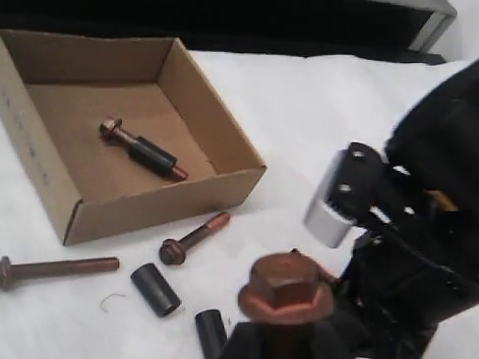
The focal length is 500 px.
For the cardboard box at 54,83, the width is 15.5 centimeters.
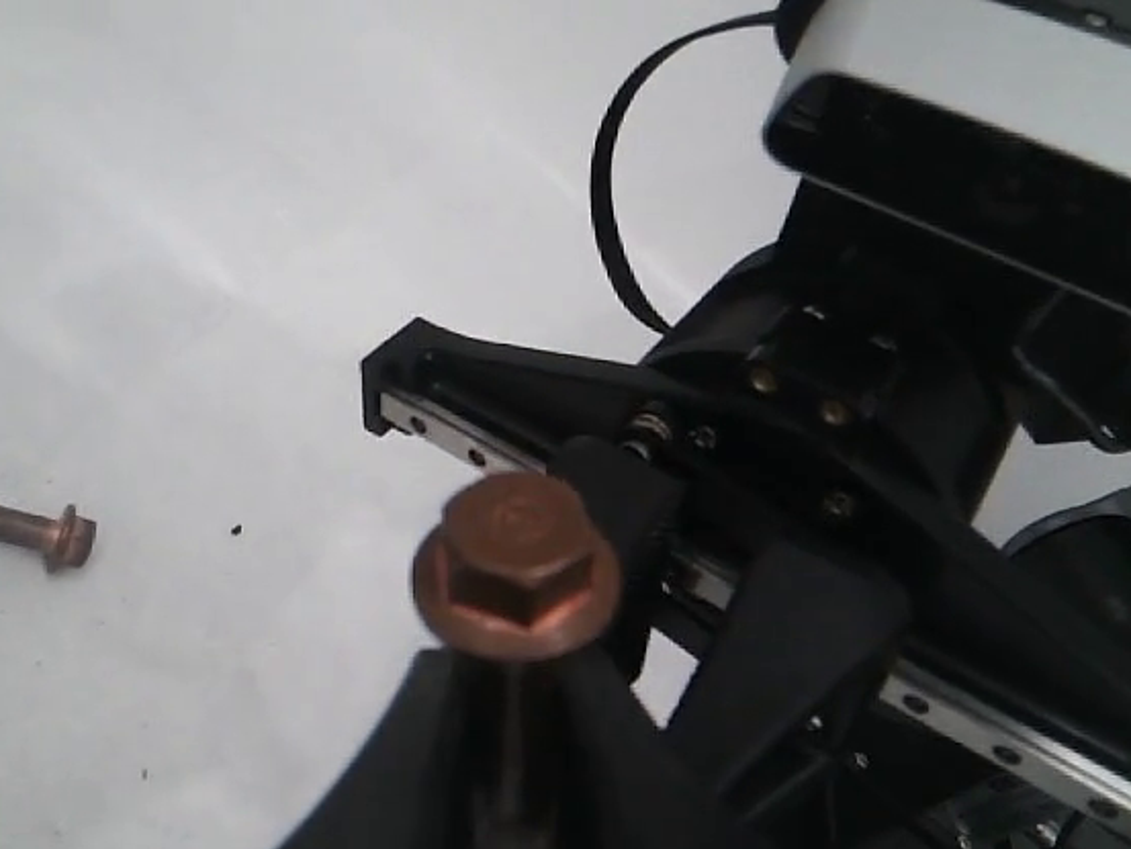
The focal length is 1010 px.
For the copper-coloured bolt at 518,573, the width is 1.8 centimeters.
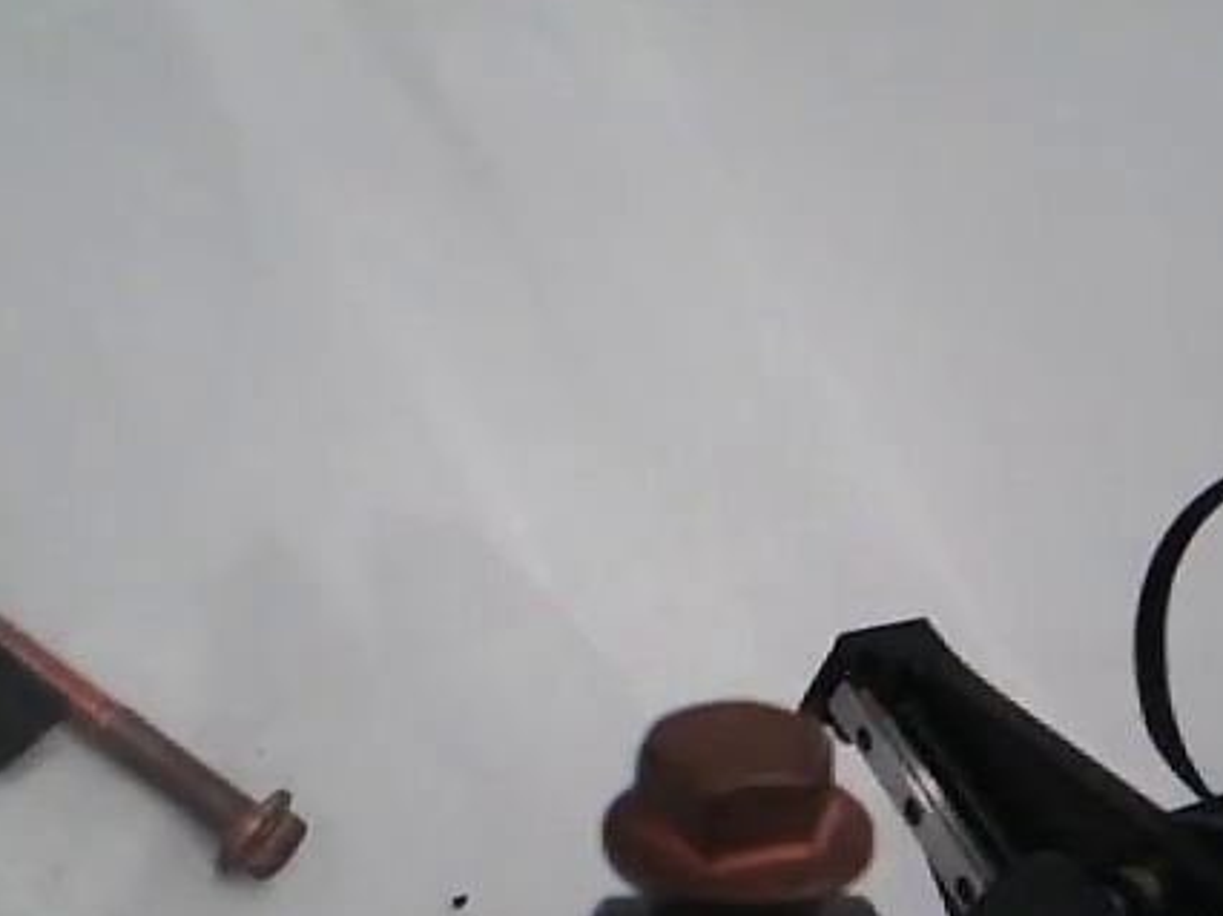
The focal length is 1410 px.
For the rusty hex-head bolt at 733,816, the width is 1.9 centimeters.
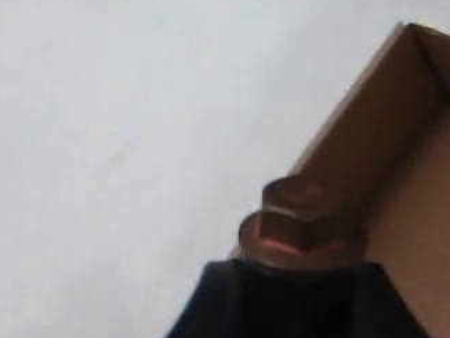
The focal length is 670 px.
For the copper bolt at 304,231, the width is 1.9 centimeters.
